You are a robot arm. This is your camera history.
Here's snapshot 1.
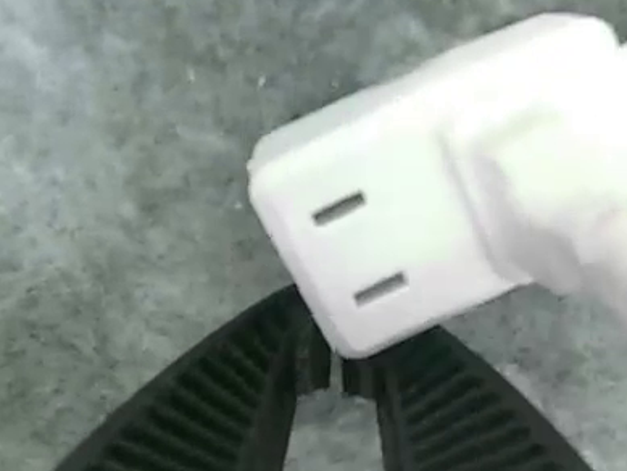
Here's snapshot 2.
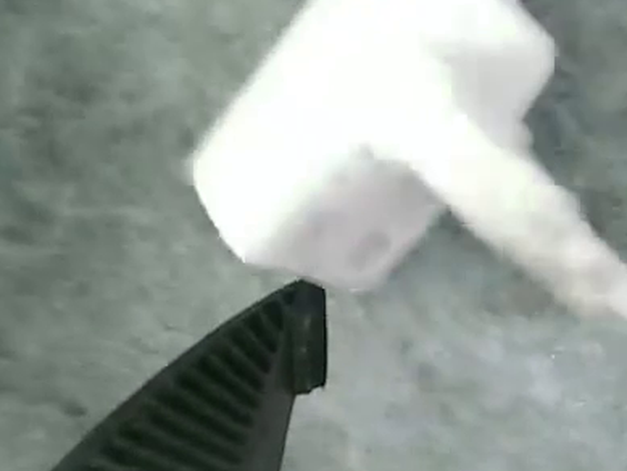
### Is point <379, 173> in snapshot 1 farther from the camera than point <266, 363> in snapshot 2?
nope

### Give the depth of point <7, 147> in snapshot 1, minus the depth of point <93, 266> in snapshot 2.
-24 millimeters

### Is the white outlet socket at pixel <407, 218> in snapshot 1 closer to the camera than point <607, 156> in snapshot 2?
yep

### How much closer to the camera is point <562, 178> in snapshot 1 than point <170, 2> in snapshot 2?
39 millimeters

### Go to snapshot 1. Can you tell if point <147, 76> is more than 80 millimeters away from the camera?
yep

